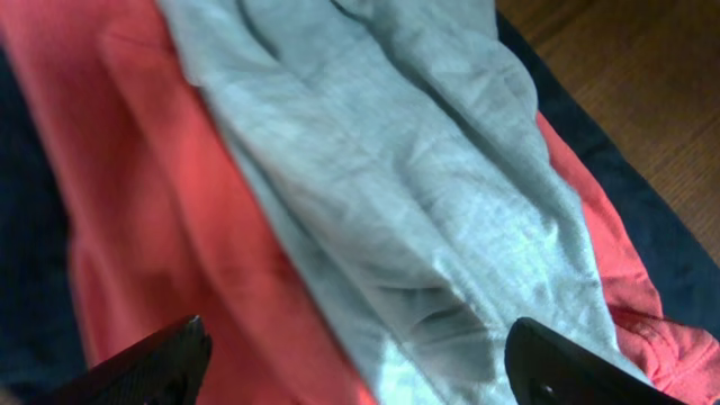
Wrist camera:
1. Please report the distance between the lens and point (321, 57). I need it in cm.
I'd estimate 15.8cm.
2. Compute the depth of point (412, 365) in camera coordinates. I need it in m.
0.139m from the camera.
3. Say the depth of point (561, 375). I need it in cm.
It's 7.1cm away.
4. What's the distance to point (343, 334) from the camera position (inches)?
That's 5.5in.
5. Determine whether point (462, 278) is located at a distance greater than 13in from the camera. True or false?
false
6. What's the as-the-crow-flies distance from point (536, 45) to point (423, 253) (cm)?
13.5cm
